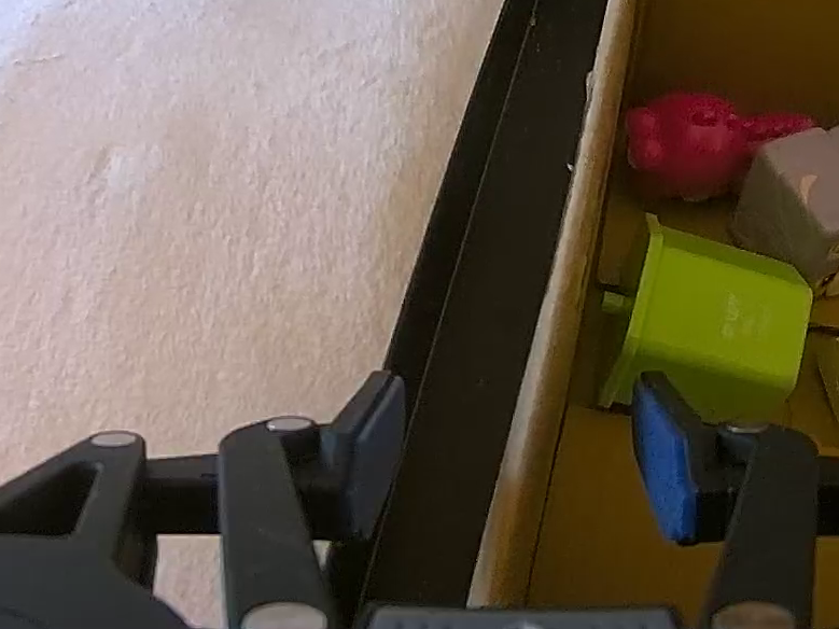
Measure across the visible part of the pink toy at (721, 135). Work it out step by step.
True size ≈ 3.1 cm
Endpoints: (721, 96), (721, 196)
Apparent size = 196 − 96 = 100 px
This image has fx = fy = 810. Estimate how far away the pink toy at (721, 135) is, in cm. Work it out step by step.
Depth = focal length × true size ÷ apparent size = 810 × 3.1 ÷ 100 = 25.1 cm
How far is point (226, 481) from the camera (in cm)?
8.4
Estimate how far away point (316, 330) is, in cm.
24.2
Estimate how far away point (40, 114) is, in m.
0.304
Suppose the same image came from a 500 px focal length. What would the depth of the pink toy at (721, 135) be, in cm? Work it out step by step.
Depth = focal length × true size ÷ apparent size = 500 × 3.1 ÷ 100 = 15.5 cm
